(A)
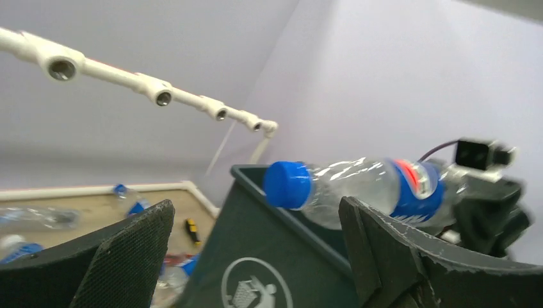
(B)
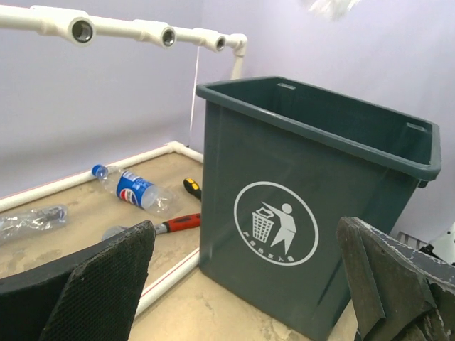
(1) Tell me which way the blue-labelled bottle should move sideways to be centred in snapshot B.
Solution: right
